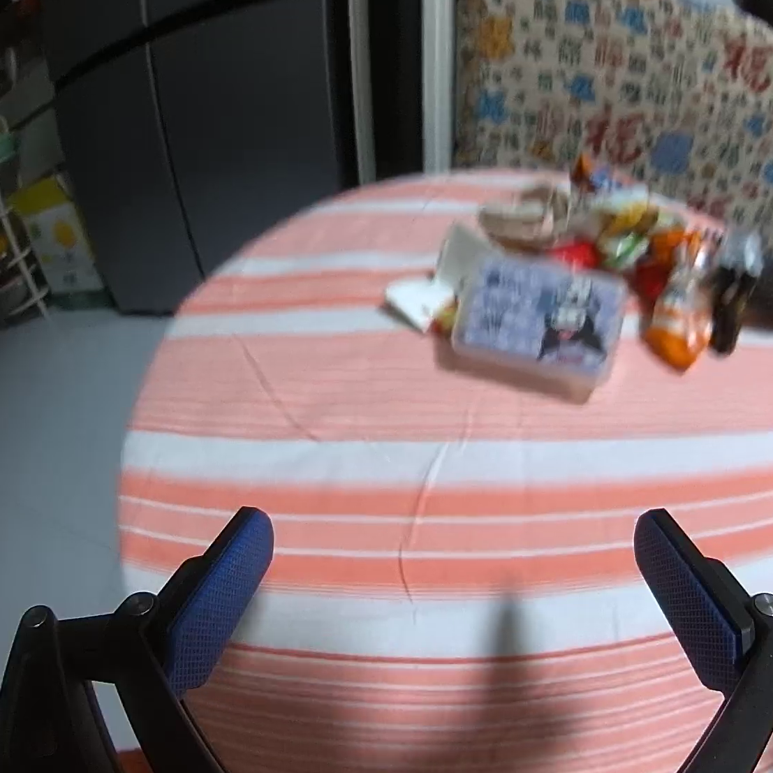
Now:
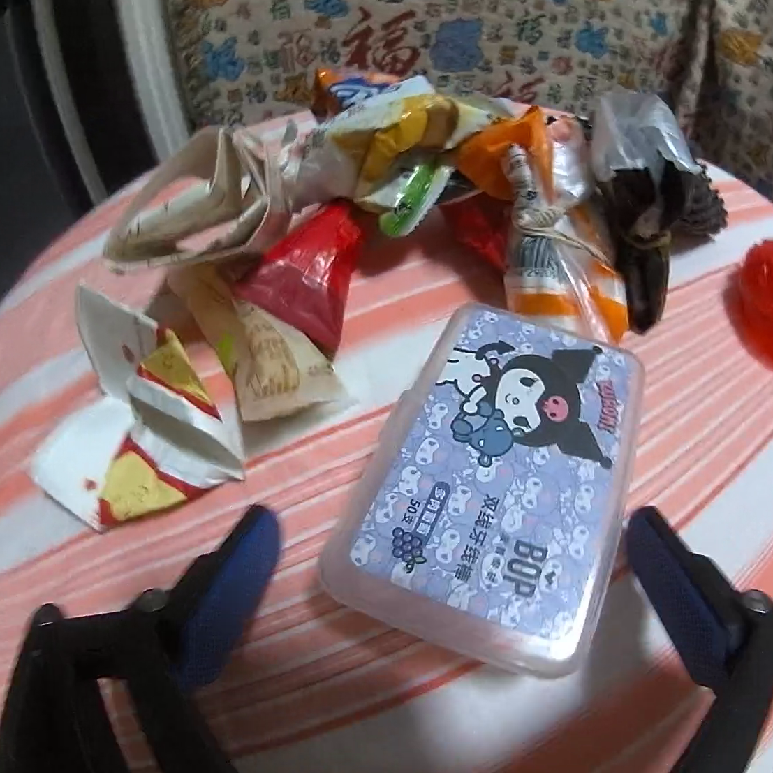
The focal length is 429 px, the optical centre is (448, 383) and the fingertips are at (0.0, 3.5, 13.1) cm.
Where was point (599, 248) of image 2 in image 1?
[705, 302]
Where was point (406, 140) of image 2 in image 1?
[630, 223]
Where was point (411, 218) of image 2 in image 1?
[621, 262]
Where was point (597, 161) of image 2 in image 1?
[715, 258]
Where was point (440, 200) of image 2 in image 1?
[638, 260]
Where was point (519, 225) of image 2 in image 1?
[671, 279]
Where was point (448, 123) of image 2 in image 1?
[652, 219]
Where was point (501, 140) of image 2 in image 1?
[676, 240]
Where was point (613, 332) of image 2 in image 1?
[700, 346]
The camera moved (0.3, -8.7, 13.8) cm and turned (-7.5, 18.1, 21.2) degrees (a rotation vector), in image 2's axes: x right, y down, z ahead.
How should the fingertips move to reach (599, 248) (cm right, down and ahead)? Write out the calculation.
Same point in image 1: (705, 302)
Lens distortion: too large to triangulate
Depth ≈ 13.8 cm
Right of the camera ≈ 5.3 cm
Down from the camera ≈ -4.7 cm
From the fingertips = (right, down, depth) - fingertips = (5.3, -4.7, 13.8) - (0.0, 3.5, 13.1) = (5.3, -8.2, 0.7) cm
Would the fingertips close on that exact spot? no
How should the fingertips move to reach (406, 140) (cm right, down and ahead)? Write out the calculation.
Same point in image 1: (630, 223)
Lens distortion: too large to triangulate
Depth ≈ 13.7 cm
Right of the camera ≈ -1.6 cm
Down from the camera ≈ -8.8 cm
From the fingertips = (right, down, depth) - fingertips = (-1.6, -8.8, 13.7) - (0.0, 3.5, 13.1) = (-1.6, -12.3, 0.6) cm
Would the fingertips close on that exact spot? no
